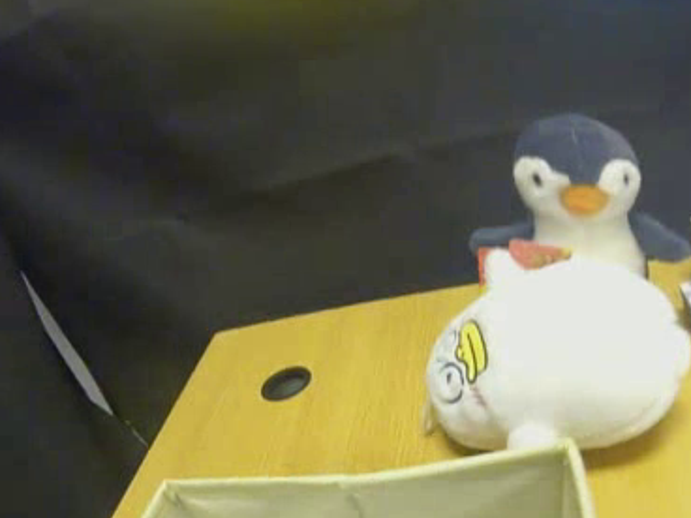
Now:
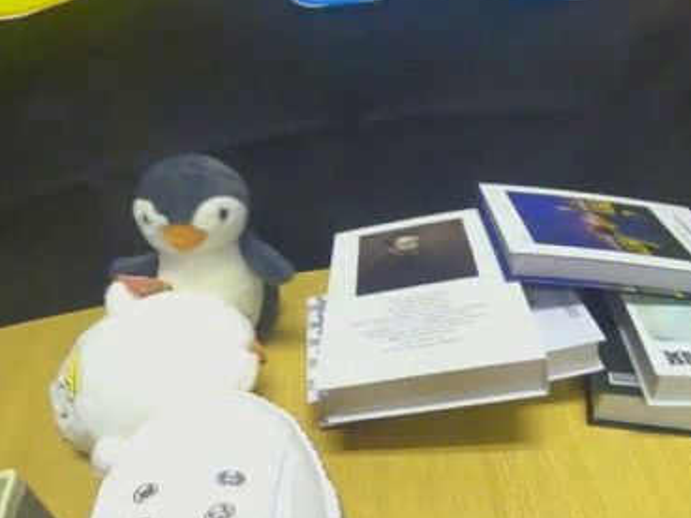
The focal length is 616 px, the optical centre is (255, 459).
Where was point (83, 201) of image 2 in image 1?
[386, 177]
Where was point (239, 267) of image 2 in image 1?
[629, 241]
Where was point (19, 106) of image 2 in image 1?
[314, 69]
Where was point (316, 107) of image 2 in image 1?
[634, 87]
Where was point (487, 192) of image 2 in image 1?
out of view
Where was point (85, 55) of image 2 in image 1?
[386, 17]
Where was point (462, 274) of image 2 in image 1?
out of view
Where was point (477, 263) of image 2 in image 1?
out of view
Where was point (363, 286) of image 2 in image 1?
out of view
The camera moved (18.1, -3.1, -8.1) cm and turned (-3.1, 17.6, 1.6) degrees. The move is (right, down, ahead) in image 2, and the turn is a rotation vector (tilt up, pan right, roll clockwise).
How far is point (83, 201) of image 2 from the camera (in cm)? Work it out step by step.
In image 1: (386, 177)
Lens distortion: too large to triangulate
Depth ≈ 73.8 cm
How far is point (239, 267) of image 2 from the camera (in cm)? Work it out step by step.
In image 1: (629, 241)
Lens distortion: too large to triangulate
Depth ≈ 56.0 cm
